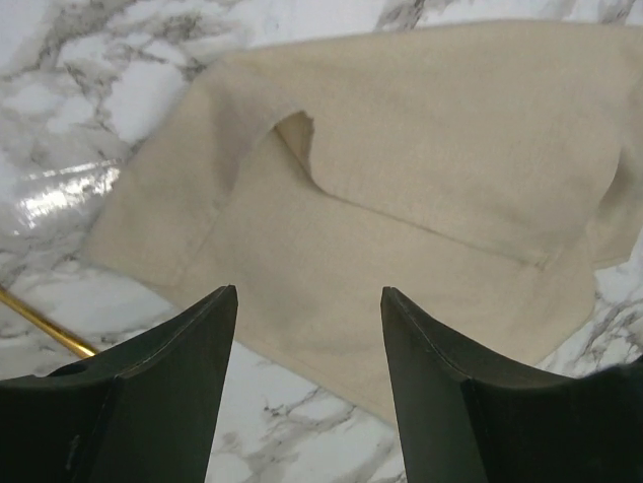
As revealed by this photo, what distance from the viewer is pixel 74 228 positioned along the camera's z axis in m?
0.238

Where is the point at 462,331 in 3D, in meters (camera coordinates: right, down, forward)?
(0.133, 0.085, 0.371)

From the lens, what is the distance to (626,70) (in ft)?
1.303

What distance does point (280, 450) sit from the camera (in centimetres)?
31.7

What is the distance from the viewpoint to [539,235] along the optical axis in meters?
0.381

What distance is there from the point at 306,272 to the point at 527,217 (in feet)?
0.739

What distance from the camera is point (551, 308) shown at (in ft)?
1.307

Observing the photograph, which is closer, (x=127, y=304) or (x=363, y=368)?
(x=127, y=304)

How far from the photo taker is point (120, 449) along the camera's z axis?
0.066 metres

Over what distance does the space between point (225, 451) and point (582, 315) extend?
1.178 feet

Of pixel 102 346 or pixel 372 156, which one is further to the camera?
pixel 372 156

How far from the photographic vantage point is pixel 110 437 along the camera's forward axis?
0.206 ft

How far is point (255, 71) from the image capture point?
0.262 meters

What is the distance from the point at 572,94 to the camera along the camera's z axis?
1.227 ft

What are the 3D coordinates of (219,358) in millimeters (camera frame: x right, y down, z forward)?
(-32, 37, 125)

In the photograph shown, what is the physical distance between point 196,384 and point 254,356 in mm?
199

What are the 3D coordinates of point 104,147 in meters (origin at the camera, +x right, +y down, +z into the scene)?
(-0.129, -0.056, 0.237)

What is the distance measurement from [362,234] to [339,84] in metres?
0.112

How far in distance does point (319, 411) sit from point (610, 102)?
41.2 centimetres

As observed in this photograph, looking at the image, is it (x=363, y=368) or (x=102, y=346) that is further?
(x=363, y=368)

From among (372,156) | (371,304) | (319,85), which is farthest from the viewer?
(371,304)

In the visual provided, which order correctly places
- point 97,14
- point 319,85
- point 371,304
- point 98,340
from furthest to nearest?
point 371,304 → point 319,85 → point 98,340 → point 97,14

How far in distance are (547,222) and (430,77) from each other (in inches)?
7.12
